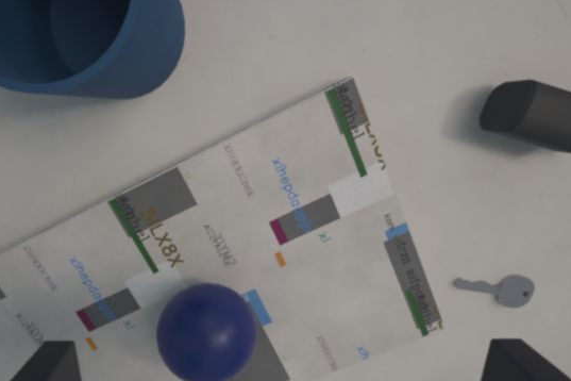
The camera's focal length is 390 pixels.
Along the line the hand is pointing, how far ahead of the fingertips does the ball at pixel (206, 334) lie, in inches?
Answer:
3 in
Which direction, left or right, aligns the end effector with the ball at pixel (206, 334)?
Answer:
Left
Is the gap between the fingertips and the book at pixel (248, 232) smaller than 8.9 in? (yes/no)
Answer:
Yes
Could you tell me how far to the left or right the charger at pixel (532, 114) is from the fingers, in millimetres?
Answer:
Right 134 mm
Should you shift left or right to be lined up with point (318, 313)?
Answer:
Right
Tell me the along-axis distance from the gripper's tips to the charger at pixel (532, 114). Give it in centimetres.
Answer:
12 cm
